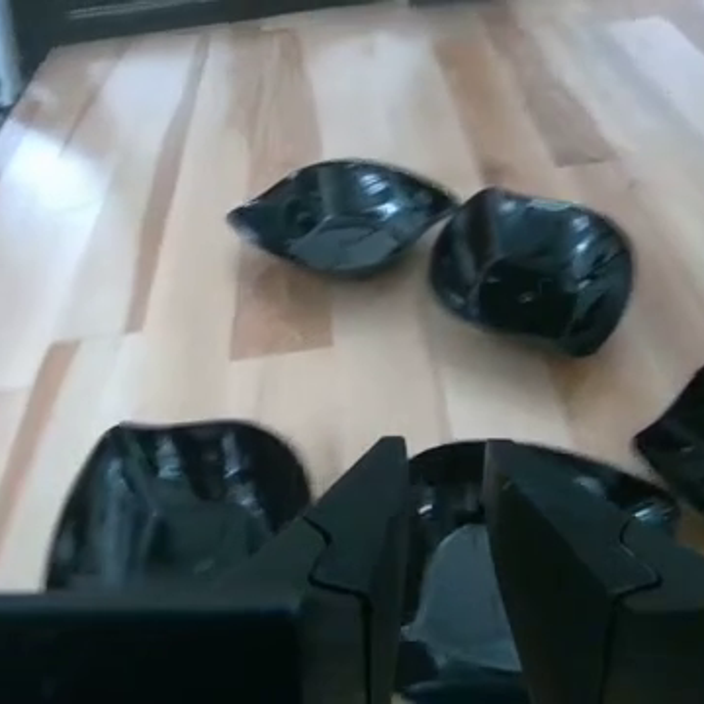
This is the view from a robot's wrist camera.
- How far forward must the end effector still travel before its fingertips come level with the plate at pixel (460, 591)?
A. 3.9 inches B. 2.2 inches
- B
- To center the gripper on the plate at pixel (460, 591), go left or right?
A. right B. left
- A
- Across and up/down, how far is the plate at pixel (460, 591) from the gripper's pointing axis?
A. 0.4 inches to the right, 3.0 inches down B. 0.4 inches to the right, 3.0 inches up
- A
